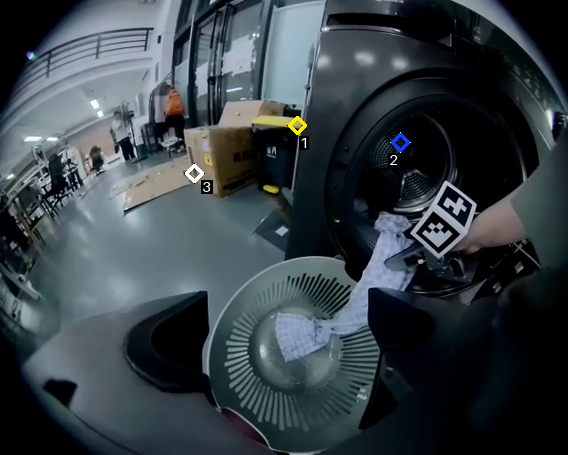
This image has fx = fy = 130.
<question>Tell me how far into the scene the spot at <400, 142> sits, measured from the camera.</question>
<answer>42.1 centimeters</answer>
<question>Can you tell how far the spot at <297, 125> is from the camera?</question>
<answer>62.4 centimeters</answer>
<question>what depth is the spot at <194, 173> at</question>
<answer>100.0 centimeters</answer>
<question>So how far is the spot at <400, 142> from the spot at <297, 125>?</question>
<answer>51.4 centimeters</answer>
